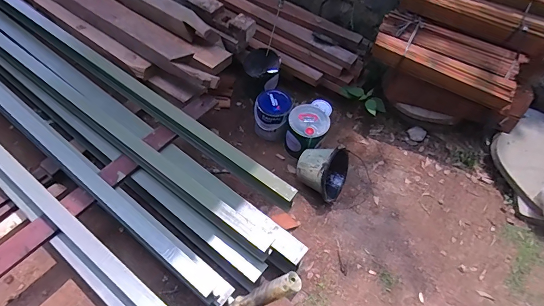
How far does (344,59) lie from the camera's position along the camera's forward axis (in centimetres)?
187.1

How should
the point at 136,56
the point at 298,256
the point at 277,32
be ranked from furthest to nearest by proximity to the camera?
the point at 277,32, the point at 136,56, the point at 298,256

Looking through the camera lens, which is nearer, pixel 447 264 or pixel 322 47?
pixel 447 264

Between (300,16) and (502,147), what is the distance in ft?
3.925

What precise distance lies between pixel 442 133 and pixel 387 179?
0.444m

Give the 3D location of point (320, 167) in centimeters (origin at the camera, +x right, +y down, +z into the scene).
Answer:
(20.4, 6.0, 152.1)

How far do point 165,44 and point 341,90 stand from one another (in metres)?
0.912

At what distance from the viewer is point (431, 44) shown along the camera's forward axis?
5.323 ft

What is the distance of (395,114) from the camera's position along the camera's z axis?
1.896m

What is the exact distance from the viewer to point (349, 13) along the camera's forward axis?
211.1cm

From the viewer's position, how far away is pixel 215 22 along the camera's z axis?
1.870 metres

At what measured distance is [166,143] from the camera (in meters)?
1.462

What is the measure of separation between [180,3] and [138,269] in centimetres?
133.6

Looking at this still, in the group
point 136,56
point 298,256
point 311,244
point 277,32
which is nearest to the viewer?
point 298,256

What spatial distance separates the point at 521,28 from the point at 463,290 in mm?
1111

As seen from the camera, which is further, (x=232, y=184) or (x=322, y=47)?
(x=322, y=47)

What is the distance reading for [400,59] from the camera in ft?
5.460

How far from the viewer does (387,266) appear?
1491 mm

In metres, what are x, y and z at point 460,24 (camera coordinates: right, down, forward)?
(0.855, -0.581, 1.641)

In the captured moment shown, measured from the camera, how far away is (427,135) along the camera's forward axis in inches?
74.27

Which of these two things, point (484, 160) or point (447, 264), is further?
point (484, 160)

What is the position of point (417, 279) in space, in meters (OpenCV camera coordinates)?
(0.594, 0.515, 1.474)

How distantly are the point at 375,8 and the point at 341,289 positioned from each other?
1495mm
